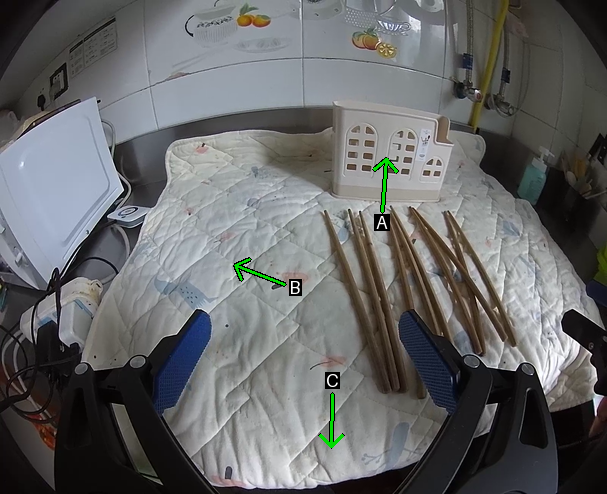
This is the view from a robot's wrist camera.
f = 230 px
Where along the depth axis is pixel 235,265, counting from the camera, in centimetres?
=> 25.3cm
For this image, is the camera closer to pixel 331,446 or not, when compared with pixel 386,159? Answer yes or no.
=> yes
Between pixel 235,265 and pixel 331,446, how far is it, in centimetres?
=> 20.4cm
